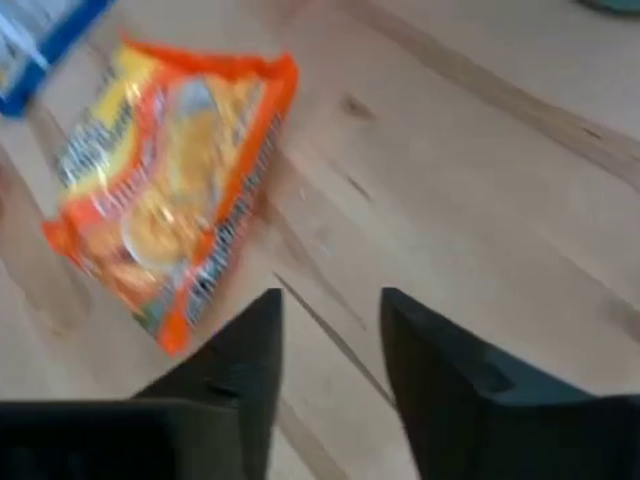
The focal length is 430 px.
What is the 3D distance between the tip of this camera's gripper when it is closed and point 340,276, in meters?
0.084

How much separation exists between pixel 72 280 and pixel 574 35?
278 mm

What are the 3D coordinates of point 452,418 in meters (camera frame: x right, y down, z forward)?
(0.021, 0.028, 0.070)

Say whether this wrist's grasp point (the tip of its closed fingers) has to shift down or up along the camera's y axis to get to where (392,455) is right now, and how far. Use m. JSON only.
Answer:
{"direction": "down", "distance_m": 0.065}

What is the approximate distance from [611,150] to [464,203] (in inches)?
2.20

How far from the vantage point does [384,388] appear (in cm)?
17.6

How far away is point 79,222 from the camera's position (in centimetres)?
19.5

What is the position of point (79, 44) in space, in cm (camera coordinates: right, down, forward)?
(-16.9, -13.7, 29.8)

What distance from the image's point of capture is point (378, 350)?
181mm

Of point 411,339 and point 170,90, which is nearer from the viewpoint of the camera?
point 411,339

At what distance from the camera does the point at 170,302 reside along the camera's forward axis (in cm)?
18.7

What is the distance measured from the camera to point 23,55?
11.40 inches

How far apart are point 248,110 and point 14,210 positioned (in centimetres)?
19.7

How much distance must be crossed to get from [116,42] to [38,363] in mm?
209

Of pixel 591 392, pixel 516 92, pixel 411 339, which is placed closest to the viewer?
pixel 411 339

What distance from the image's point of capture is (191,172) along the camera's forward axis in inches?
7.71

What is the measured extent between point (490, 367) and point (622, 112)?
0.151 metres

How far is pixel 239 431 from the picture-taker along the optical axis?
0.183ft

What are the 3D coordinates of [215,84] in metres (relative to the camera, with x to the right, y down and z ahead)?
(-0.049, -0.073, 0.203)

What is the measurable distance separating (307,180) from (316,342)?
0.247ft

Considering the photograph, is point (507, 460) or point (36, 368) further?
point (36, 368)

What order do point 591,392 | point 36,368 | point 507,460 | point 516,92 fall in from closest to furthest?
point 507,460 → point 591,392 → point 516,92 → point 36,368

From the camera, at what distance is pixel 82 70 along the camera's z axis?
0.954 feet

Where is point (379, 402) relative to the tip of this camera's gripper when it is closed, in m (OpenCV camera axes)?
(0.018, 0.046, 0.067)

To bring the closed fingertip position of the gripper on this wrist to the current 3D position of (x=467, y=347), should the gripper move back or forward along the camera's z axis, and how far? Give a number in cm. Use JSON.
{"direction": "back", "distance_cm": 3.3}

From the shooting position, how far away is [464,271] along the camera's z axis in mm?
177

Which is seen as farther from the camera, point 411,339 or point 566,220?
point 566,220
